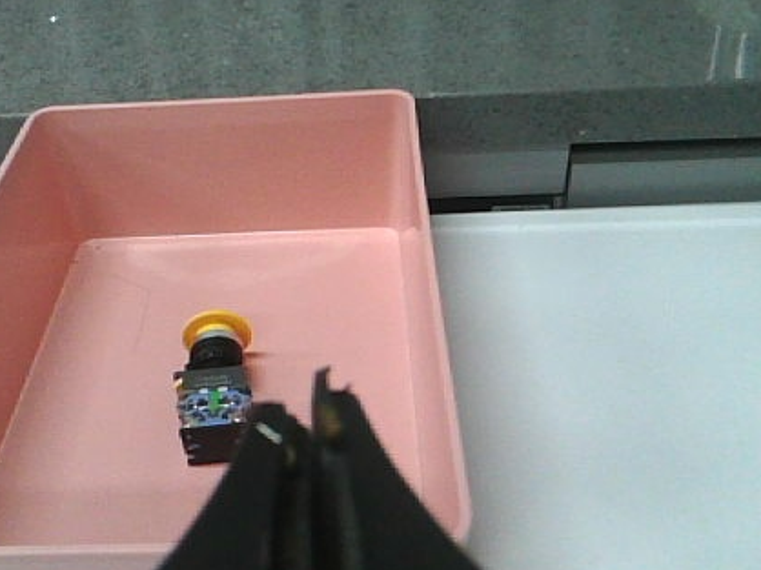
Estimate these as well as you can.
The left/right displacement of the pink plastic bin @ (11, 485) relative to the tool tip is 14.4 centimeters to the left.
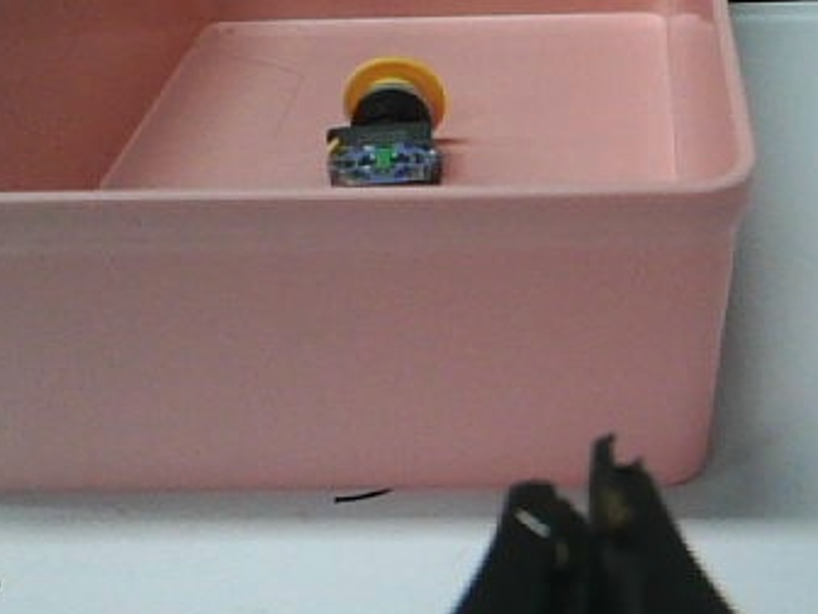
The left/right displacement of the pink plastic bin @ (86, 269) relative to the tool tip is 11.2 centimeters to the left.
